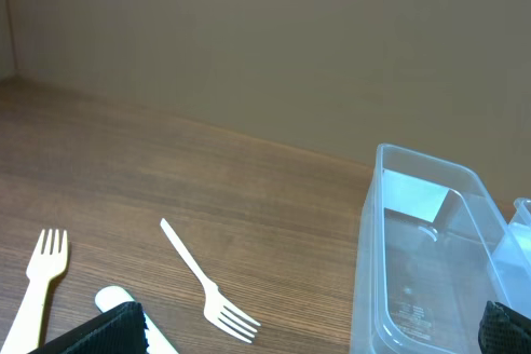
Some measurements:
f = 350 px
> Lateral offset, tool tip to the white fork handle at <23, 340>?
It's 19.3 cm to the left.
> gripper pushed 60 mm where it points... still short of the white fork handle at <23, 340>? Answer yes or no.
Yes
